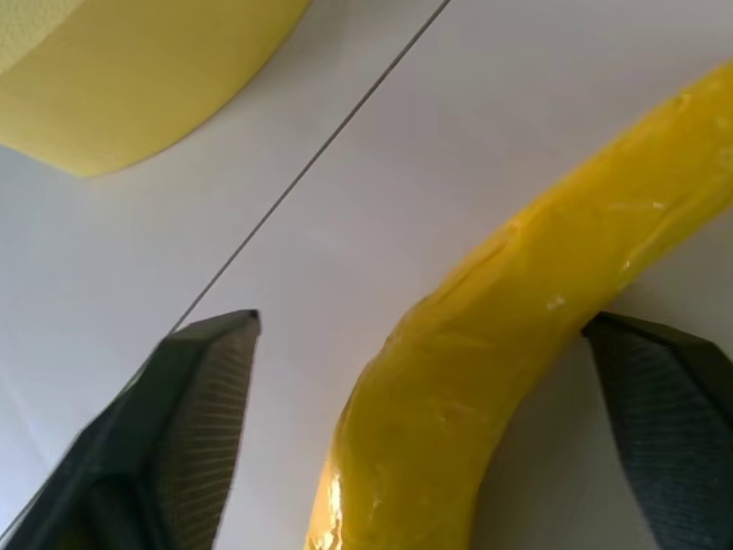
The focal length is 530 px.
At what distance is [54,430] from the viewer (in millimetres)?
172

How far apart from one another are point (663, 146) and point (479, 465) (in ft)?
0.18

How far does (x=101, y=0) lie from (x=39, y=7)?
1.7 centimetres

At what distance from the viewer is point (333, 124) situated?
0.15 m

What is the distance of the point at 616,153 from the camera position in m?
0.08

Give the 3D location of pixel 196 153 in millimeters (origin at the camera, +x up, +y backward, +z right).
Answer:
(39, -171, -54)

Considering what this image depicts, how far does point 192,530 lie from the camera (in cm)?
6.9

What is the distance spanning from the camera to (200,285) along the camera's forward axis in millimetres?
158

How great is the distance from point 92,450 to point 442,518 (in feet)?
0.17

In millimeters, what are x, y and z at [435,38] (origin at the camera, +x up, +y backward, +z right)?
(60, -136, 18)

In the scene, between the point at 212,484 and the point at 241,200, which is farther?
the point at 241,200

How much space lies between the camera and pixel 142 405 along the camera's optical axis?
6.5 centimetres

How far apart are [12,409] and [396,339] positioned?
0.549 ft

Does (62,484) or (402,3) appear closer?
(62,484)

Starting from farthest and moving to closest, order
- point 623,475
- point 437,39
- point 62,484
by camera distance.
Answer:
point 437,39 → point 623,475 → point 62,484

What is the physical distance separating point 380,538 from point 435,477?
0.01 meters

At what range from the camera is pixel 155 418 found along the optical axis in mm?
64

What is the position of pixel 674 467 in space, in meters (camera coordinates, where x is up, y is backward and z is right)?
(-0.026, -0.071, 0.042)

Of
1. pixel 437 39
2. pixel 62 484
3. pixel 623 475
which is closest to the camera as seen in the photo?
pixel 62 484

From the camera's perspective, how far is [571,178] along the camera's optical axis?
0.08m

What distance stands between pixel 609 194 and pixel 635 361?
2.5 cm

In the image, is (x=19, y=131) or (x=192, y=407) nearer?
(x=192, y=407)

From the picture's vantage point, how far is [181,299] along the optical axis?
160mm
